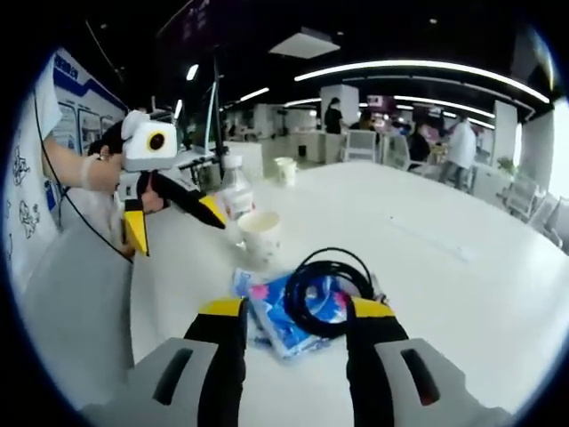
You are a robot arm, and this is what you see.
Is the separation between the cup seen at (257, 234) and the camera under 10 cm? no
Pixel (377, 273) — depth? 28.2 cm or so.
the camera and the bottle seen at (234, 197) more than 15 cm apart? yes
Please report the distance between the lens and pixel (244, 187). That's 31.5 cm.
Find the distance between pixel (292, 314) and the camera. Depth: 20.6 cm.
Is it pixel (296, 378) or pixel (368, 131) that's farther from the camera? Pixel (368, 131) is farther.
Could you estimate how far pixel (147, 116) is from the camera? Depth: 17.8 cm.
